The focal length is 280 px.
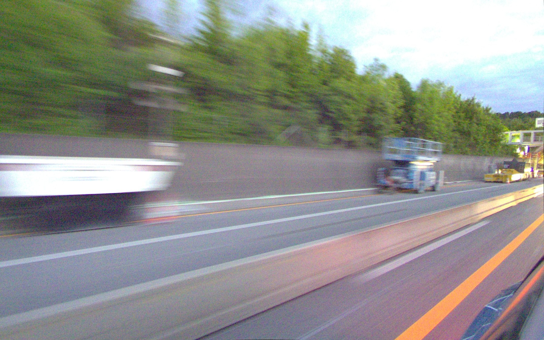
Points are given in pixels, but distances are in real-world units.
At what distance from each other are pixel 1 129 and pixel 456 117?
1955 inches

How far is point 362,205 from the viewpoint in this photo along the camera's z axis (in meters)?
10.9

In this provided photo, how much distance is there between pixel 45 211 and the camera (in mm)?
5795

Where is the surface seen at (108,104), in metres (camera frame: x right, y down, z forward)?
(-6.02, -2.25, 10.59)

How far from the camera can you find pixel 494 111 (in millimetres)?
50219

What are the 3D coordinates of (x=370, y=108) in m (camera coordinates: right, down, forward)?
(8.96, -4.90, 24.63)

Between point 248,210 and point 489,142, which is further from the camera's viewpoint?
point 489,142

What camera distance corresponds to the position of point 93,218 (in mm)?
6342

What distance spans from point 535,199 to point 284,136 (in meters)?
12.8

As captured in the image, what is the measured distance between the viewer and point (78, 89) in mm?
9907

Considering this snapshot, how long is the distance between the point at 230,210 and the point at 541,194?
18.2 m

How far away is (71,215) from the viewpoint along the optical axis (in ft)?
20.1

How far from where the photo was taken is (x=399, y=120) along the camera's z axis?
94.5 feet

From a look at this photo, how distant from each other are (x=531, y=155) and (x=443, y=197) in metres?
66.8

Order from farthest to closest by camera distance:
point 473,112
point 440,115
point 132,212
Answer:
point 473,112, point 440,115, point 132,212

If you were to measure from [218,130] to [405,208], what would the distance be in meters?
8.49

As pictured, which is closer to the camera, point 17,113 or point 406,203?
point 17,113

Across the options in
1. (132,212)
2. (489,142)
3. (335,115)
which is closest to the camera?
(132,212)

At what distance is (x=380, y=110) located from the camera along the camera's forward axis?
79.0ft

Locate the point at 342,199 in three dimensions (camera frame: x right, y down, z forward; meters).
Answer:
(3.33, 1.42, 12.64)

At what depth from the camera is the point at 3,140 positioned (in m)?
7.07

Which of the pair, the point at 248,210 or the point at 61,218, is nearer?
the point at 61,218

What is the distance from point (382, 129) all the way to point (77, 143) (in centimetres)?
2077
